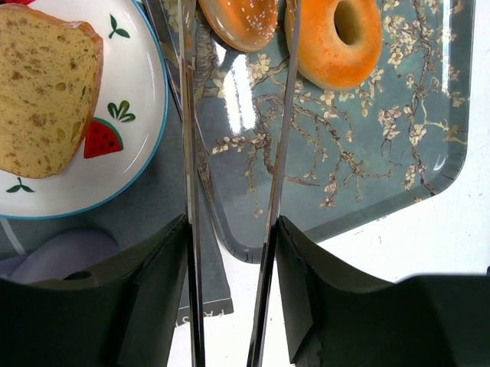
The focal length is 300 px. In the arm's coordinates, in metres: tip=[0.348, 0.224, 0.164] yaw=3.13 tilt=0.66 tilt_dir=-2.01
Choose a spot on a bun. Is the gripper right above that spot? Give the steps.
Bun: pixel (237, 19)
Where the gripper would land: (193, 164)
Error right in the picture ≈ 0.031 m
Error up in the picture ≈ 0.113 m
Picture right, in the arm's axes = (cos(yaw), sin(yaw)) = (cos(3.13), sin(3.13)) = (-1.000, 0.012)
Picture up, in the arm's axes = (-sin(yaw), cos(yaw)) = (-0.012, -1.000)
Move = error right × picture right + error up × picture up = 0.031 × (-1.000, 0.012) + 0.113 × (-0.012, -1.000) = (-0.032, -0.113) m
Target = tip + move = (0.348, 0.224) + (-0.032, -0.113) = (0.316, 0.111) m
Length of the move = √((-0.032)² + (-0.113)²) = 0.117 m
Lined up (within 0.02 m)? 0.117 ≥ 0.02, so no
